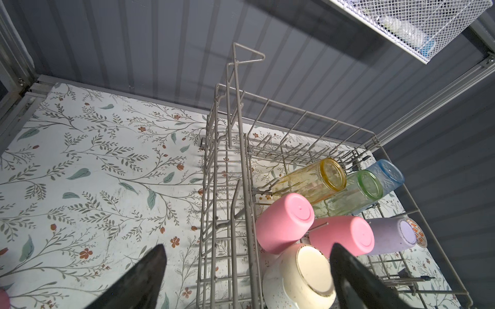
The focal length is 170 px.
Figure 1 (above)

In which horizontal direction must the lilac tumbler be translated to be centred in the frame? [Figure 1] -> left
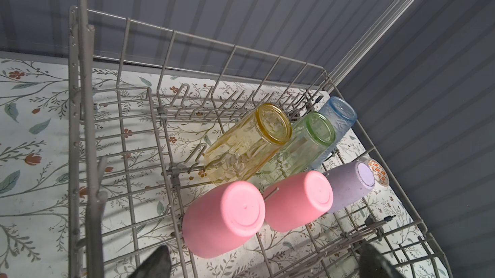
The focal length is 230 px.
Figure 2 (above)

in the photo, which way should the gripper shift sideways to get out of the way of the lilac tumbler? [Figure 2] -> left
